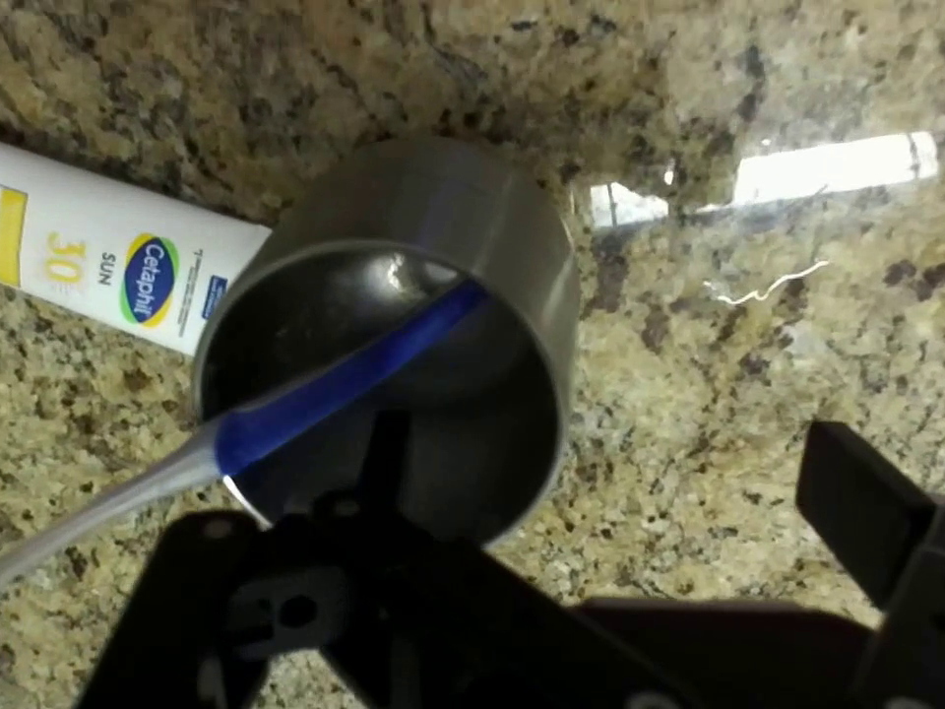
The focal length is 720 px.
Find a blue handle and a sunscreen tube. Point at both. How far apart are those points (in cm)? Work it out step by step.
Blue handle: pixel (255, 429), depth ≈ 15.4 cm
Sunscreen tube: pixel (106, 247), depth ≈ 24.2 cm
Difference in the image plane ≈ 9.3 cm
Depth difference = 24.2 − 15.4 = 8.8 cm
Straight-line distance = √(difference in the image plane² + depth difference²) = √(9.3² + 8.8²) = 12.8 cm
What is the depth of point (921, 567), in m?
0.096
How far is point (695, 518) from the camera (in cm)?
28.7
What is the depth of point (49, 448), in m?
0.304
